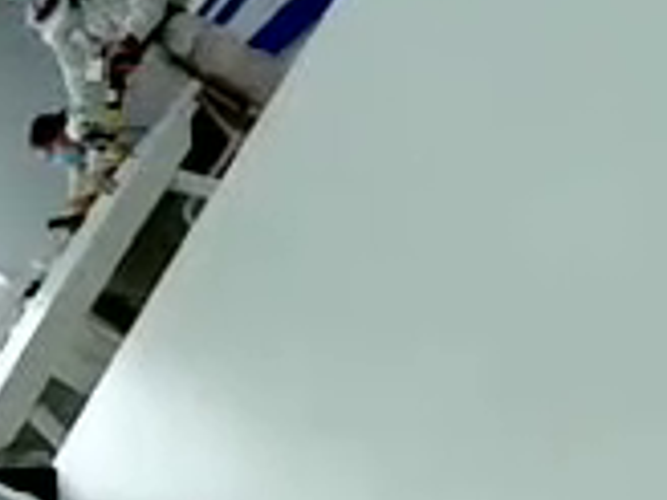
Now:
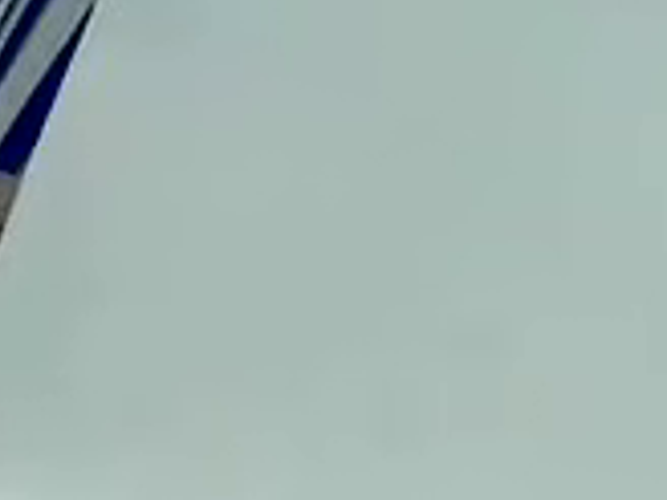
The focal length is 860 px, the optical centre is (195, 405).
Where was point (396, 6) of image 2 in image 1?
out of view
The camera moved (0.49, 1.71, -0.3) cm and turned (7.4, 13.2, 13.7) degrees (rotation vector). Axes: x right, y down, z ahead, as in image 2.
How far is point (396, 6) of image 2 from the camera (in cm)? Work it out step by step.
In image 1: out of view, so can't triangulate
Estimated depth ≈ 21.7 cm
